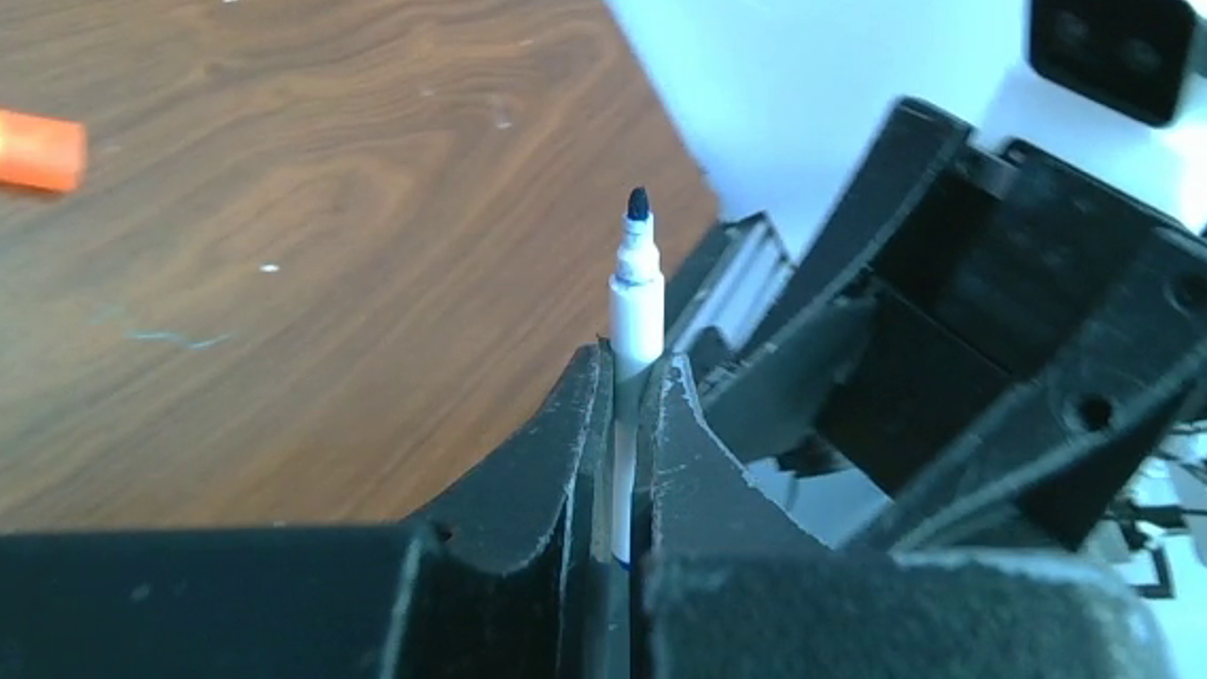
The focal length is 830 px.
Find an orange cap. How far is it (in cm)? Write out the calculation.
Position in the image: (30, 149)
Edge pixels: (27, 185), (39, 118)
Apparent size = √((39 − 27)² + (185 − 118)²) = 68 px
True size ≈ 2.5 cm
Depth = focal length × true size ÷ apparent size = 830 × 2.5 ÷ 68 = 30.5 cm
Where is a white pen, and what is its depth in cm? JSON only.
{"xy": [637, 281], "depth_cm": 13.2}
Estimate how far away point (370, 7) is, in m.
0.482
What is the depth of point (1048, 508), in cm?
19.2
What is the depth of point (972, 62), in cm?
69.8
